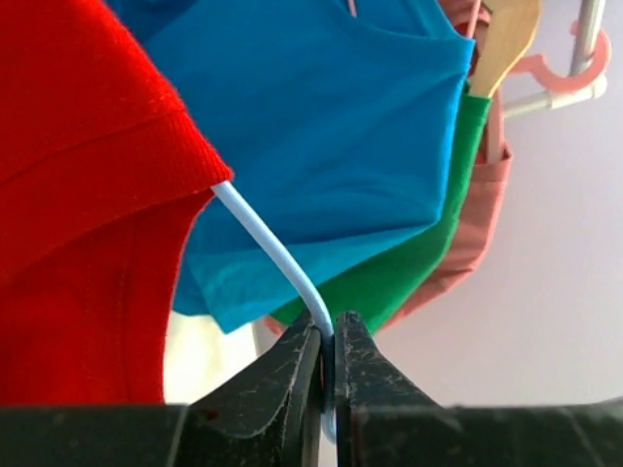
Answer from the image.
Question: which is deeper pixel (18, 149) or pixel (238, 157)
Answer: pixel (238, 157)

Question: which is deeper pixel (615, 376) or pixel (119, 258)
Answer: pixel (615, 376)

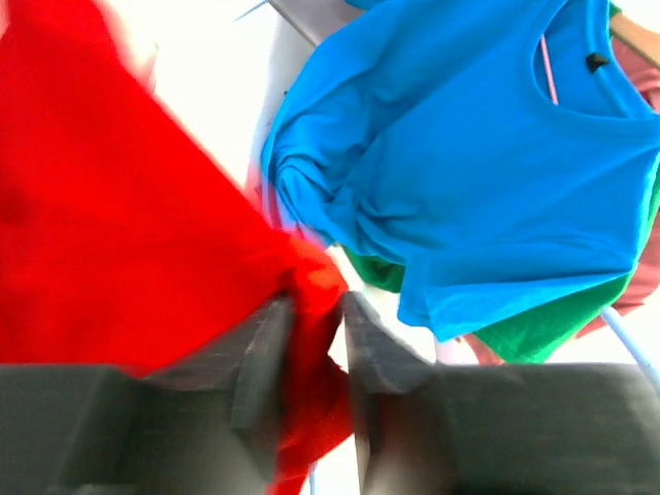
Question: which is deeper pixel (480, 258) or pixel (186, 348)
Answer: pixel (480, 258)

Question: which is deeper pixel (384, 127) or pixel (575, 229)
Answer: pixel (384, 127)

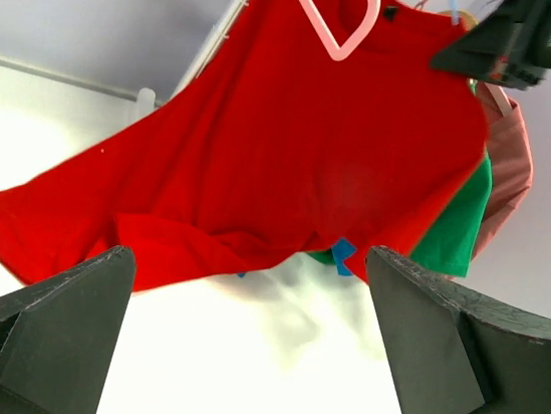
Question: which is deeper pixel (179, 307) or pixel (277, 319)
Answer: pixel (277, 319)

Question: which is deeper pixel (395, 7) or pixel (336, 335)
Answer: pixel (336, 335)

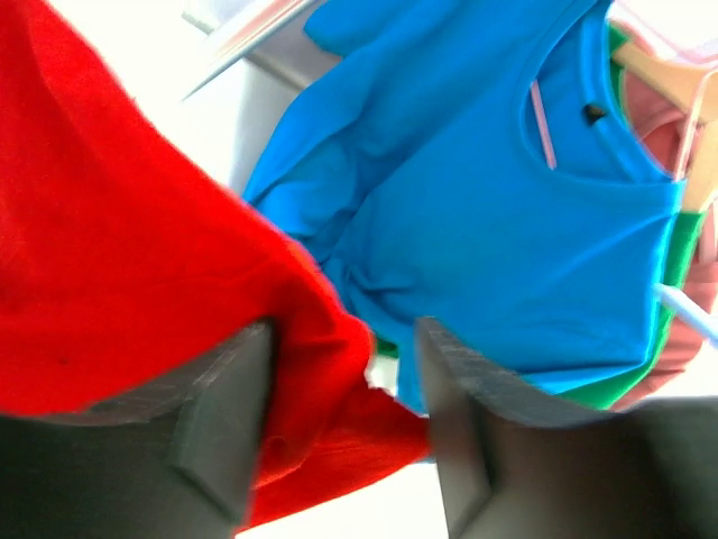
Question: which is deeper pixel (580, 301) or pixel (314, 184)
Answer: pixel (314, 184)

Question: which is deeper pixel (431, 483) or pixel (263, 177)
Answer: pixel (431, 483)

